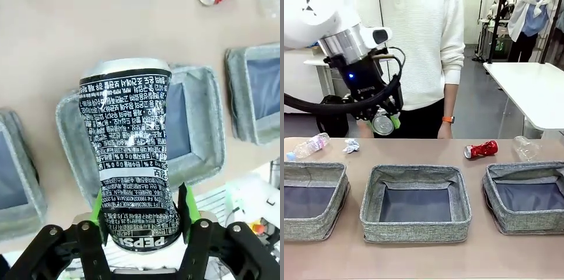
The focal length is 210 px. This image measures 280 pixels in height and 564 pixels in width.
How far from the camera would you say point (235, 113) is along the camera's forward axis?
1.486ft

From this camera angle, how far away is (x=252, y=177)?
723mm

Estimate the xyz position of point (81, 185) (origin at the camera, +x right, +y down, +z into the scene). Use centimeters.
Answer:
(-9.4, 7.5, 33.1)

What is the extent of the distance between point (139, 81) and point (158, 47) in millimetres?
331

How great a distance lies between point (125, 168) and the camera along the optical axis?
0.105 meters

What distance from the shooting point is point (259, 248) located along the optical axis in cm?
7.8

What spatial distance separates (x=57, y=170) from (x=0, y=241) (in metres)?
0.188

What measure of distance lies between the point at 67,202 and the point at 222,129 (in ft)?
1.136

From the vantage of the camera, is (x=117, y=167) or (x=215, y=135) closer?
(x=117, y=167)

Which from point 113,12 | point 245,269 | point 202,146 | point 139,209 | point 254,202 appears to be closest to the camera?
point 245,269

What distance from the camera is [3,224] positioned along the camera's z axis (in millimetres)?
362

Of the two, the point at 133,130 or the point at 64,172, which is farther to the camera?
the point at 64,172

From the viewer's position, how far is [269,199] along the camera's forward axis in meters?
0.599

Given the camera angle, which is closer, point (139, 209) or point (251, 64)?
point (139, 209)

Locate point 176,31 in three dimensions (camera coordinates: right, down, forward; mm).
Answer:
(76, -221, 391)

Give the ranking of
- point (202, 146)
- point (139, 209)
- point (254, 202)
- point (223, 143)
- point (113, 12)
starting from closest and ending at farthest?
point (139, 209)
point (113, 12)
point (223, 143)
point (202, 146)
point (254, 202)

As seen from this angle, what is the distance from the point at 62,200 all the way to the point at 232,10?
58.8cm

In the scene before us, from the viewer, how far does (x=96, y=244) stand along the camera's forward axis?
0.089 meters

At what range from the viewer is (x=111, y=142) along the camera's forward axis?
0.339ft

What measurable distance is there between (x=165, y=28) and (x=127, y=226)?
0.389 meters

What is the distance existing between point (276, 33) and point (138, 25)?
0.419 metres

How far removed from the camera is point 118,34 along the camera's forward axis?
14.24 inches

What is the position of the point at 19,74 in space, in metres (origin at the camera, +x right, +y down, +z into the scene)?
(-0.217, -0.119, 0.329)
